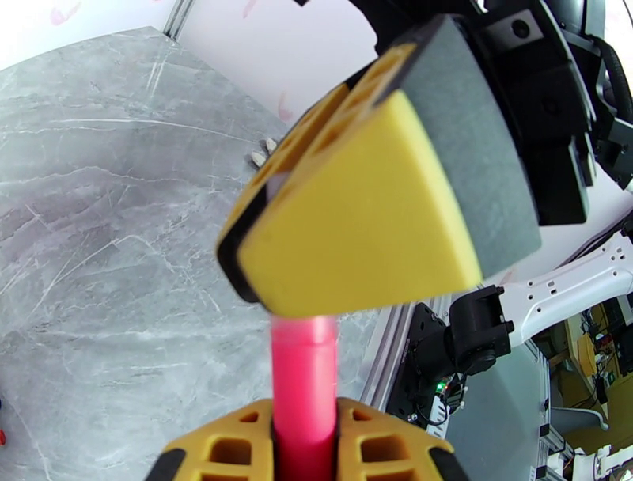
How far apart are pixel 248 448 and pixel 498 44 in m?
0.122

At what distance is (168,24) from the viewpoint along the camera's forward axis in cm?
56.2

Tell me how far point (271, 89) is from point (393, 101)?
0.635 metres

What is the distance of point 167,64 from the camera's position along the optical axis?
483mm

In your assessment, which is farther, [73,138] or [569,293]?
[73,138]

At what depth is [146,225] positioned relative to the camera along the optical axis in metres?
0.315

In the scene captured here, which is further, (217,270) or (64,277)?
(217,270)

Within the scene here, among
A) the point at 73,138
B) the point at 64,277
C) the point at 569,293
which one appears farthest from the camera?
the point at 73,138

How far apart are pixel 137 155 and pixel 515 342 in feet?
1.595

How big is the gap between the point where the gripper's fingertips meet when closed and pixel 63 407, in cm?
23.0

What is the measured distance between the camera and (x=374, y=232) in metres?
0.050

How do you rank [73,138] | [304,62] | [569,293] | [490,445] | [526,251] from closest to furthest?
[526,251]
[569,293]
[73,138]
[490,445]
[304,62]

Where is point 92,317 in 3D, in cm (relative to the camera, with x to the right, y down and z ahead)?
(-18.8, 5.9, 23.5)

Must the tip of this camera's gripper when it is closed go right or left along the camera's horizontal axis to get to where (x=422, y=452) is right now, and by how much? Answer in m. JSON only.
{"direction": "right", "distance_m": 0.022}

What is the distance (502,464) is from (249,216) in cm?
61.4

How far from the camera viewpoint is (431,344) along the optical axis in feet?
1.295

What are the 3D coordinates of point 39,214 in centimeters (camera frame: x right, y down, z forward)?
(-27.0, -3.4, 24.3)

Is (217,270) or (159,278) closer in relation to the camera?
(159,278)

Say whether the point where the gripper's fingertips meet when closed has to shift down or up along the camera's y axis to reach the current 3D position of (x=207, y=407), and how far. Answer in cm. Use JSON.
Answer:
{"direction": "down", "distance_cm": 8.9}

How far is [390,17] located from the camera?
0.307 feet

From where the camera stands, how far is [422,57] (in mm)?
47

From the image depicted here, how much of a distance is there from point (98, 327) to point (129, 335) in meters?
0.030

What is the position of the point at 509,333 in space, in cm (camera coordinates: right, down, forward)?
(21.3, 8.9, 29.4)

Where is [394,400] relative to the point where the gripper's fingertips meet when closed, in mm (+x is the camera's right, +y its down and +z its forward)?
(99, 133, 268)

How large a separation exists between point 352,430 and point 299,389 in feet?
0.060

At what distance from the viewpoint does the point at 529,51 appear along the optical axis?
5.9 centimetres

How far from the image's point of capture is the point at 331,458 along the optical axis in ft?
0.225
